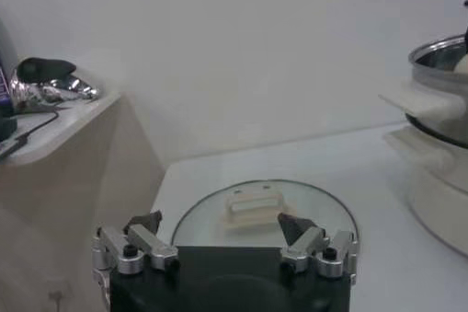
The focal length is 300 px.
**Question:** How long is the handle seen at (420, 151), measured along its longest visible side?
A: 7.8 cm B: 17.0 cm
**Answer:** A

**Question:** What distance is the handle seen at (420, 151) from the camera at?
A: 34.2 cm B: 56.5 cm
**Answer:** A

